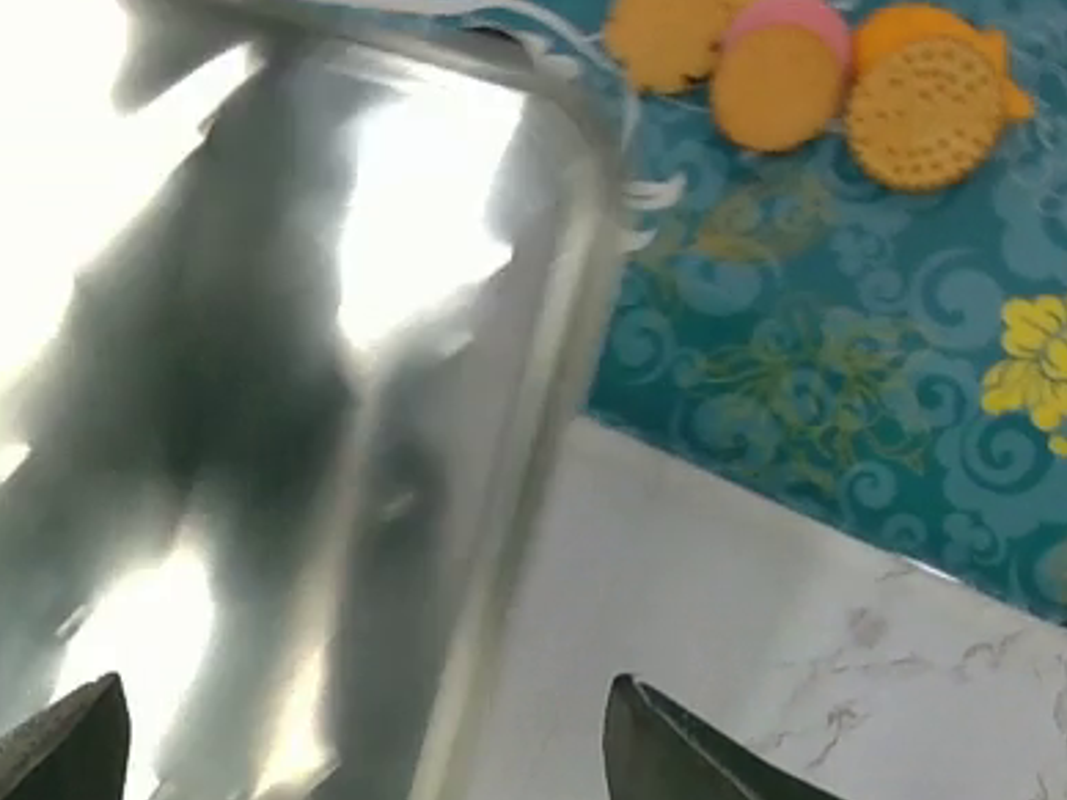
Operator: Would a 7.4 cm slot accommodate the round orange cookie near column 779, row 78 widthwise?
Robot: yes
